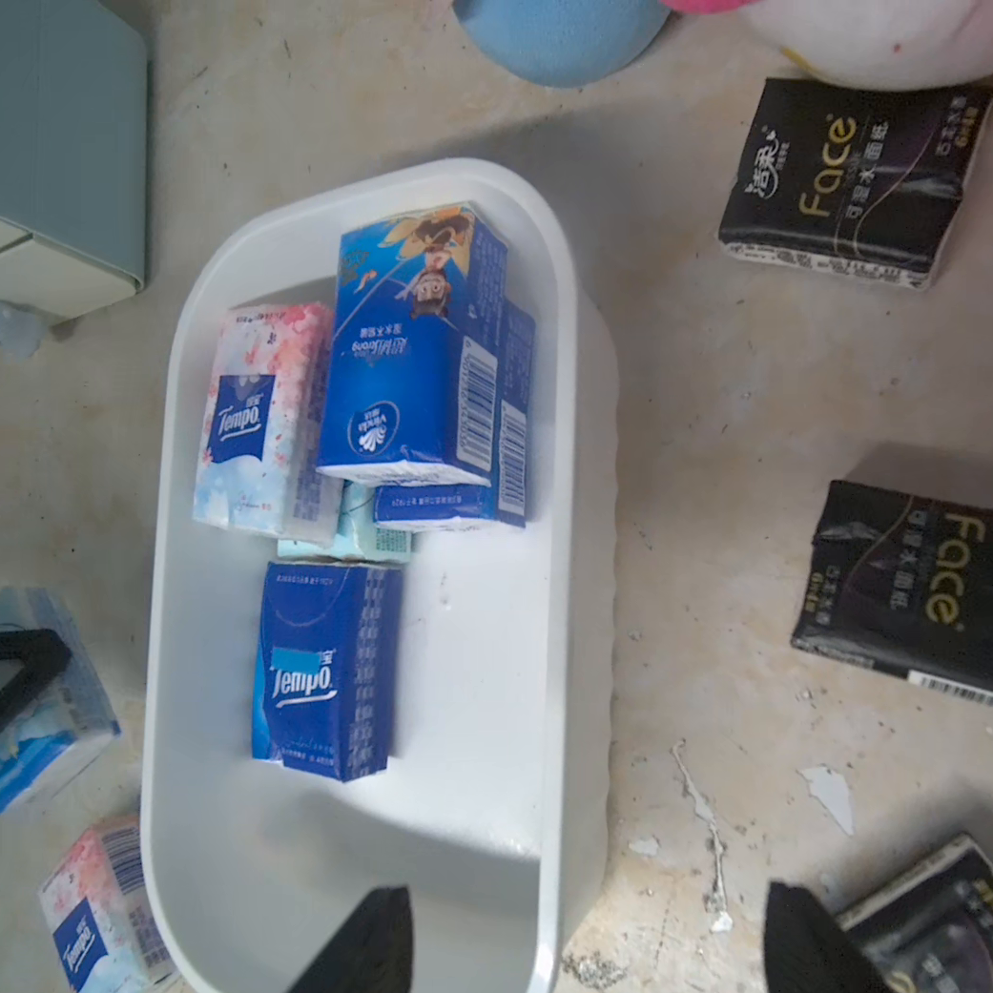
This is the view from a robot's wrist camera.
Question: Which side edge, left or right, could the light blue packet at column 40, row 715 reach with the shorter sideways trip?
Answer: left

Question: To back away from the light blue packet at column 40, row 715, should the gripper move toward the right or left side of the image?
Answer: right

